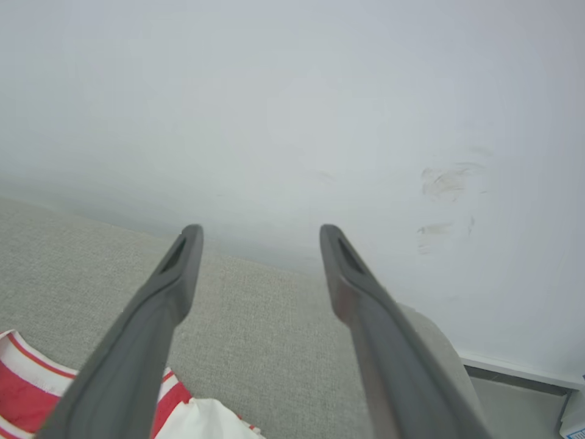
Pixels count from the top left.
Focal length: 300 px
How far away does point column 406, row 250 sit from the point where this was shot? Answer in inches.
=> Close to 21.7 inches.
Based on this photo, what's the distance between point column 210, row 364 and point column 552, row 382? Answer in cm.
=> Close to 86.3 centimetres.
